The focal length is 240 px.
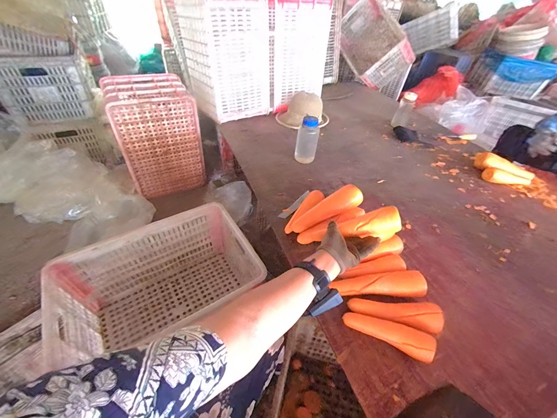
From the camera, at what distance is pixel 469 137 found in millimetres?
1193

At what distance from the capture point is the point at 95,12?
4.390 feet

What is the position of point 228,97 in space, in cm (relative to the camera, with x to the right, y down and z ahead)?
(-23.5, -52.3, 113.3)

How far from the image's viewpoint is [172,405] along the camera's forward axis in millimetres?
215

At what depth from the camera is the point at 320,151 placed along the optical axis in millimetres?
1013

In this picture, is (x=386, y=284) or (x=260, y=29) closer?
(x=386, y=284)

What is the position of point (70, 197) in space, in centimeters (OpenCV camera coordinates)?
(-90.4, -4.9, 105.2)

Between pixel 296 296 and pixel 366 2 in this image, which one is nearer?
pixel 296 296

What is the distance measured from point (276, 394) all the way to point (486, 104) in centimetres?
238.2

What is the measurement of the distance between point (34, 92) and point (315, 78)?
4.311 feet

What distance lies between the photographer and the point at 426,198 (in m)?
0.870

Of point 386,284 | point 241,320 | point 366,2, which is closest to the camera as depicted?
point 241,320

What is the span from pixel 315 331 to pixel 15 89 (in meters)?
1.507

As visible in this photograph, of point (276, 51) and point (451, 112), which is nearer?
point (276, 51)

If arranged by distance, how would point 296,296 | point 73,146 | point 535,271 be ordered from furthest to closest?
1. point 73,146
2. point 535,271
3. point 296,296

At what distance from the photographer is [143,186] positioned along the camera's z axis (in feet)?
3.888

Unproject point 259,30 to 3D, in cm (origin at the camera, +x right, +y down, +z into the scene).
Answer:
(-8.0, -77.2, 105.2)

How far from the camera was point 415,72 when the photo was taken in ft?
7.503

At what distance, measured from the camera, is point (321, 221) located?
68.0 centimetres

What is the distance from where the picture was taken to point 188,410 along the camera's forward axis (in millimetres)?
243

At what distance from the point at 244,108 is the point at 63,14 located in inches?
32.01

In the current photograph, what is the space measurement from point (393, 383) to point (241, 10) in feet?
4.207

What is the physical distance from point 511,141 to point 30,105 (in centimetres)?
227.7
